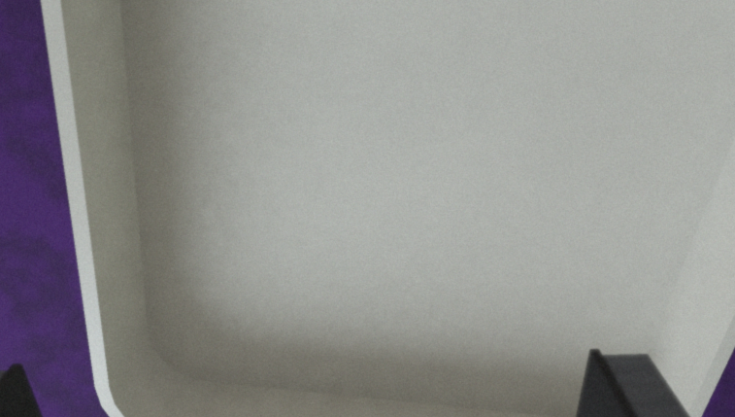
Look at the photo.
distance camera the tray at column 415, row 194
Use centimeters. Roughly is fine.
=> about 19 centimetres
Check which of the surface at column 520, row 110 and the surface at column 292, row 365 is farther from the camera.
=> the surface at column 292, row 365
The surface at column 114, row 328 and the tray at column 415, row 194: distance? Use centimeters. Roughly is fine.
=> about 11 centimetres
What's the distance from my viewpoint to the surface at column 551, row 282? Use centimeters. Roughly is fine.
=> about 20 centimetres
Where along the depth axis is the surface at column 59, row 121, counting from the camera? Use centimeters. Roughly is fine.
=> about 15 centimetres
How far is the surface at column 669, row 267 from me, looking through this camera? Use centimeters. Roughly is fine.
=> about 20 centimetres
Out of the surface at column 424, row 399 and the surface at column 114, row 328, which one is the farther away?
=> the surface at column 424, row 399
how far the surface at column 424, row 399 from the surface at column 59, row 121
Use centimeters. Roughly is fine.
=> about 17 centimetres
